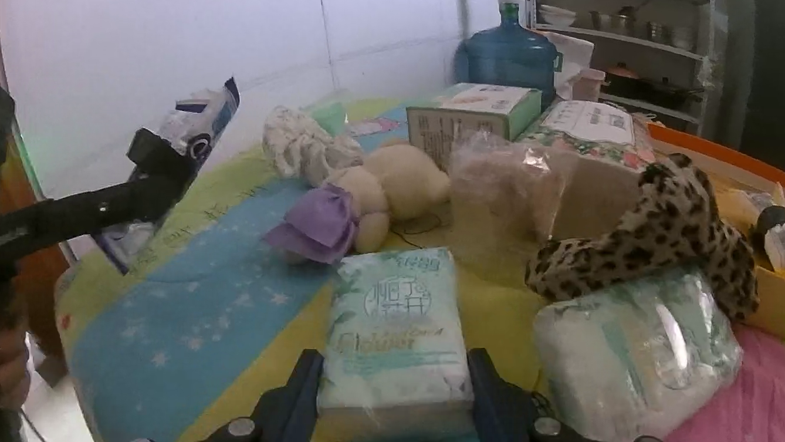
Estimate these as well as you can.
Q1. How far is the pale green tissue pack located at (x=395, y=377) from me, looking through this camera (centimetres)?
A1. It's about 10.6 centimetres away.

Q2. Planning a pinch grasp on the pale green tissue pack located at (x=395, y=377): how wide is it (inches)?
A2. I'd estimate 1.8 inches.

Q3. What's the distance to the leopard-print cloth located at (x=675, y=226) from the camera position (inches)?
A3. 3.6 inches.

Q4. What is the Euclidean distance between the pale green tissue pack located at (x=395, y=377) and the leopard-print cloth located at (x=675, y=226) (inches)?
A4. 4.1 inches

